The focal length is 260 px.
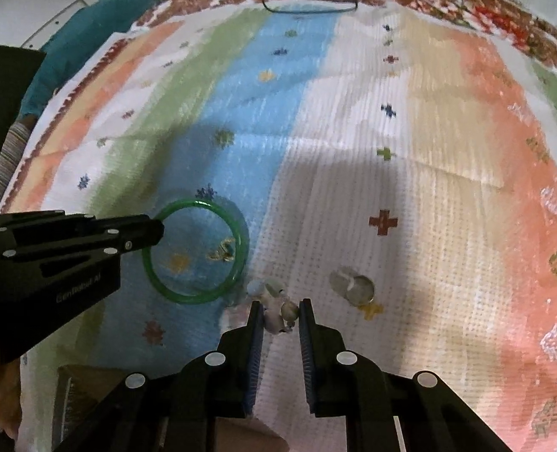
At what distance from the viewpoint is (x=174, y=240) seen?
197 millimetres

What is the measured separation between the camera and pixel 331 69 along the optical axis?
0.834ft

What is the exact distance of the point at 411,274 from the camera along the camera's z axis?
0.151m

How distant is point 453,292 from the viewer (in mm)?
141

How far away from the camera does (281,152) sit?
0.209 meters

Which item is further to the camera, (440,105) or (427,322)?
(440,105)

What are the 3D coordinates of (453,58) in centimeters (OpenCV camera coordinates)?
(24.1, -24.4, 25.0)

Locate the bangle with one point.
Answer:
[239, 241]

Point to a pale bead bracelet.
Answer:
[285,312]

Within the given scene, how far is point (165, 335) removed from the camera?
164 mm

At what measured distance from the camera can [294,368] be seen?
0.141 m

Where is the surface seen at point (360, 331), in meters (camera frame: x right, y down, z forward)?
(0.049, 0.063, 0.142)

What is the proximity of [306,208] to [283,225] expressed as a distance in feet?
0.068

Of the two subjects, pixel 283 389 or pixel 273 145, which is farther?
pixel 273 145

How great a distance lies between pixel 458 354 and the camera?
4.84 inches

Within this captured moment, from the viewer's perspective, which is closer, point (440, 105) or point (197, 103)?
point (440, 105)

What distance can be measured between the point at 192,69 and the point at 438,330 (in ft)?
1.319

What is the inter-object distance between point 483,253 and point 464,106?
17.0 cm

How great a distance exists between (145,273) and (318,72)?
0.265m
